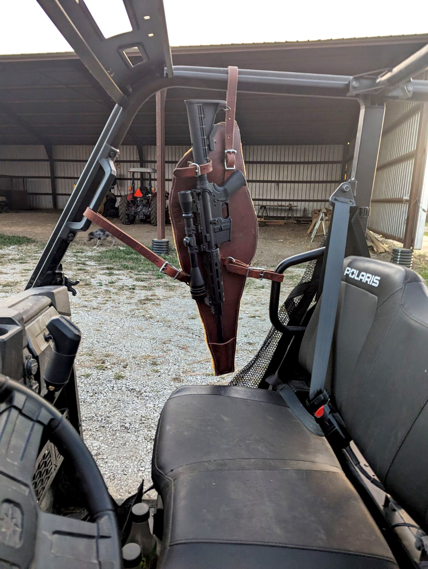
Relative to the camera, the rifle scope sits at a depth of 5.0 feet.
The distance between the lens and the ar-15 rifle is 4.9 feet.
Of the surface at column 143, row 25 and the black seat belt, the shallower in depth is the surface at column 143, row 25.
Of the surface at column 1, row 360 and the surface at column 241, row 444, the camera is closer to the surface at column 1, row 360.
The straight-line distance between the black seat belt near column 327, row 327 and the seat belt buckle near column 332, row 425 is 0.8 feet.
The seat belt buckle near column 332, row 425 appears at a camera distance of 4.1 feet.
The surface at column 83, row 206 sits 4.4 feet from the camera.
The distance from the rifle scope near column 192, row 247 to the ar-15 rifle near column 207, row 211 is 0.4 feet.
